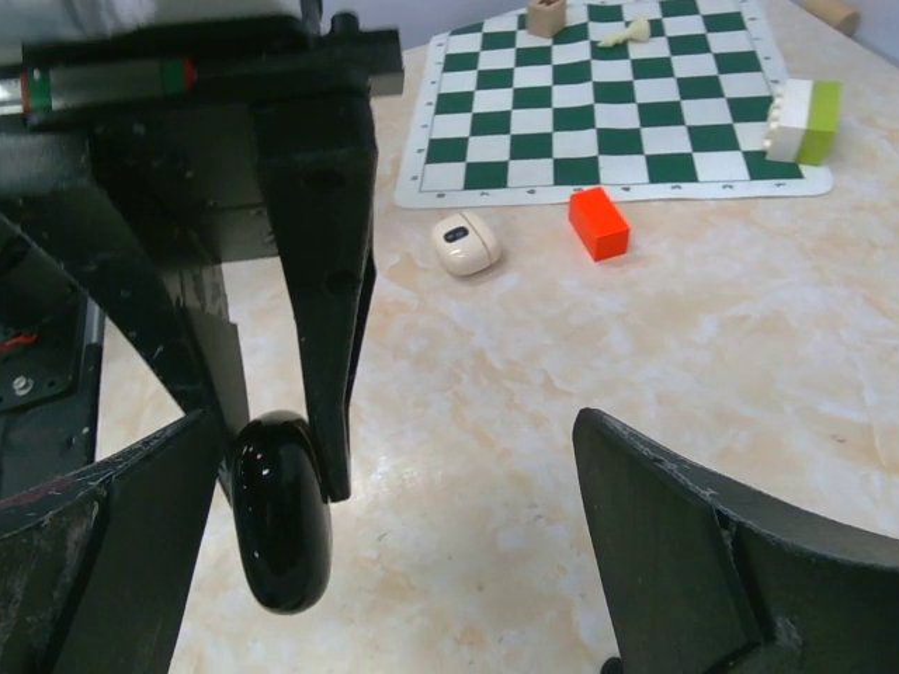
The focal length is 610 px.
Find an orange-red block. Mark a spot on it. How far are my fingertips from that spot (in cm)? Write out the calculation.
Where the fingertips would meet: pixel (397, 425), depth ≈ 14.9 cm
Orange-red block: pixel (597, 221), depth ≈ 43.2 cm
Forward = object depth − fingertip depth = 43.2 − 14.9 = 28.3 cm
Right of the fingertips ≈ 13.5 cm
Down from the fingertips ≈ -10.6 cm
Total distance = √(forward² + right² + down²) = √(28.3² + 13.5² + (-10.6)²) = 33.1 cm
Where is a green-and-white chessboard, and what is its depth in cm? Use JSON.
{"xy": [559, 115], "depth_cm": 55.1}
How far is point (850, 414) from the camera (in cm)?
34.4
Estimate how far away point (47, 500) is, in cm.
8.9
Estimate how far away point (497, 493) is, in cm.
35.0
